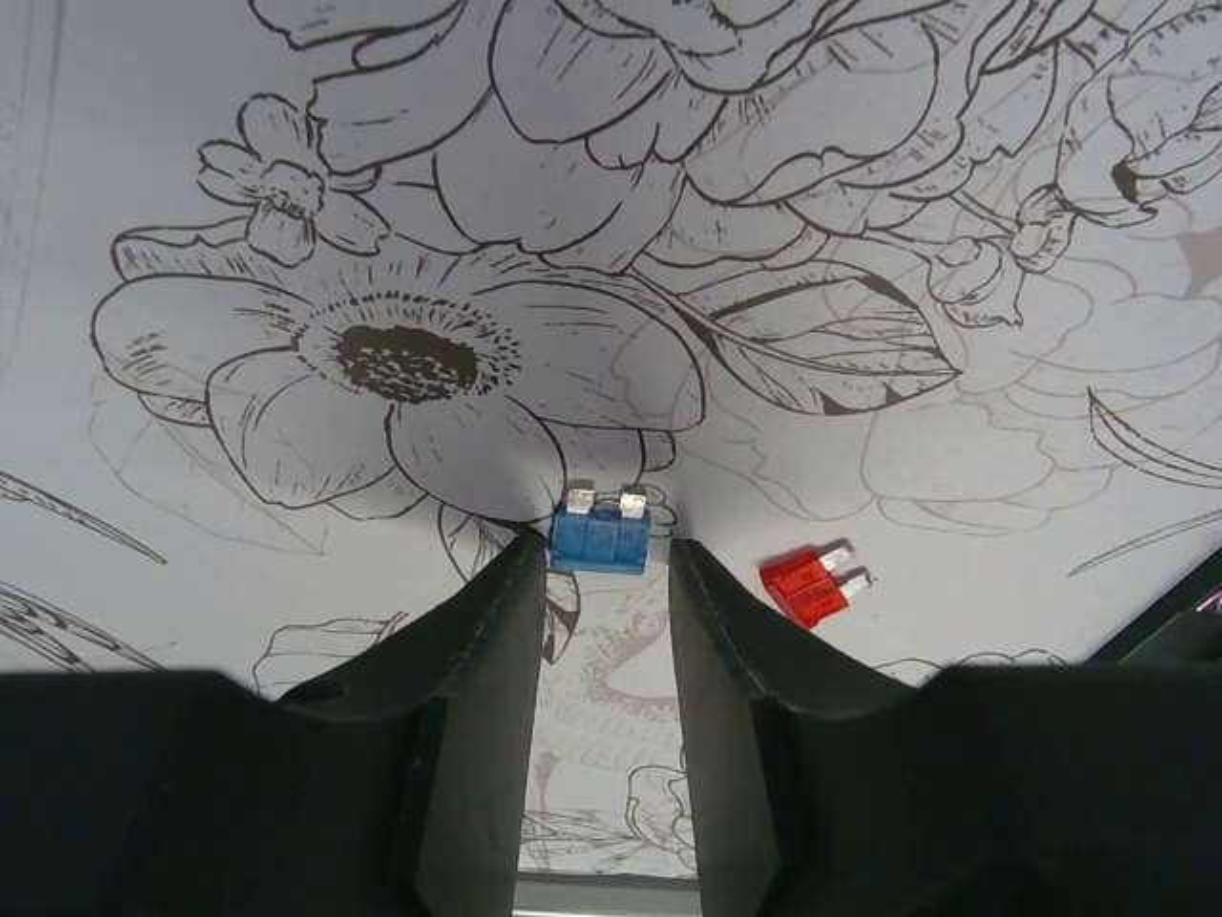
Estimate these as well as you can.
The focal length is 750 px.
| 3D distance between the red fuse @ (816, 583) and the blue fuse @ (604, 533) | 2 in |
